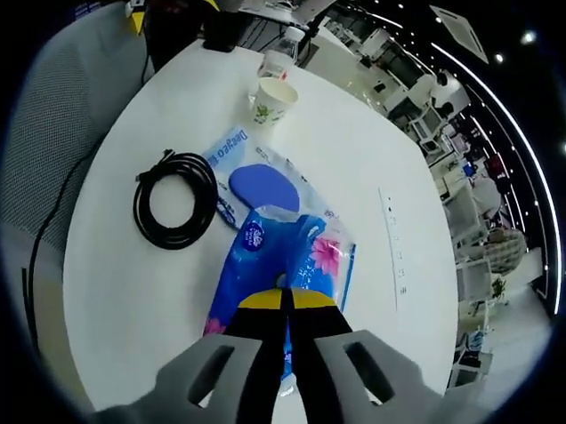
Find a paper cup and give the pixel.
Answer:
(272, 100)

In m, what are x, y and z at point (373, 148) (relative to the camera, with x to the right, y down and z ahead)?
(0.272, -0.193, 0.498)

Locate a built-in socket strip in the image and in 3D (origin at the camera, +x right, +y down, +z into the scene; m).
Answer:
[394, 260], at (0.245, 0.109, 0.352)

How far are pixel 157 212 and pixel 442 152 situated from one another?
4.00 meters

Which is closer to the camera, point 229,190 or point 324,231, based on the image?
point 324,231

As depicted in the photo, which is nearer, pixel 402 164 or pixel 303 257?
pixel 303 257

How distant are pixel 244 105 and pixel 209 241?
10.75 inches

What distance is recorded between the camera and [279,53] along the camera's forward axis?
9.47 inches

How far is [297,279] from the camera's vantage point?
11.0 cm

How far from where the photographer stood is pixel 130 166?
0.627ft

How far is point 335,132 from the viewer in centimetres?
42.8

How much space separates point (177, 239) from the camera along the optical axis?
190 mm

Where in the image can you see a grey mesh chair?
(52, 114)

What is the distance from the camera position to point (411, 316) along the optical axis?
0.32 metres

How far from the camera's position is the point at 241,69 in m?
0.38

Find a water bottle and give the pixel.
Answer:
(281,59)

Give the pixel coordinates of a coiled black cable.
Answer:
(173,198)

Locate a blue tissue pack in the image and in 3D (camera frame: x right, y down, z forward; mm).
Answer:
(278,269), at (-3, 39, 123)

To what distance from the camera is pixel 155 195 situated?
19.9 centimetres

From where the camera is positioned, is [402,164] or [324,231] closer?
[324,231]

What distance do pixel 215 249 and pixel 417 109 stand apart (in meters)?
3.86

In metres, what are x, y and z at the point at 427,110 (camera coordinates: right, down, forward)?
(2.254, -1.577, 1.959)

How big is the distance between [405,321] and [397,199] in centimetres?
32.2
